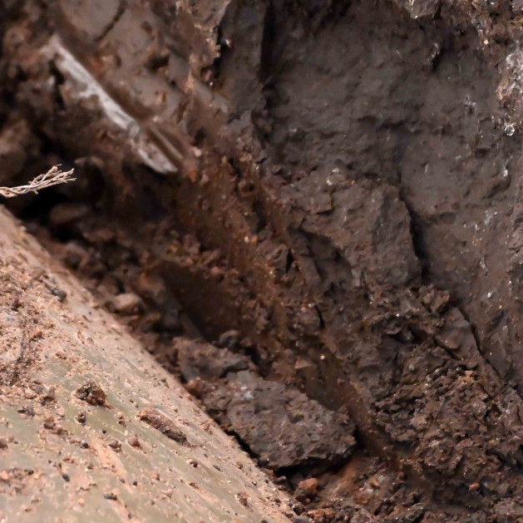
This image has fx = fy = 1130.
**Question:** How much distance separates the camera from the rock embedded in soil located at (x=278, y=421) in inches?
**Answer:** 38 in

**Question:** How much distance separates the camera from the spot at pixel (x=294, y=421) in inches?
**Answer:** 38 in

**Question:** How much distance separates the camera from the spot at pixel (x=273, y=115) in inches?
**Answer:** 40 in

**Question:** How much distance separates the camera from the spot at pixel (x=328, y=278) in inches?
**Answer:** 38 in

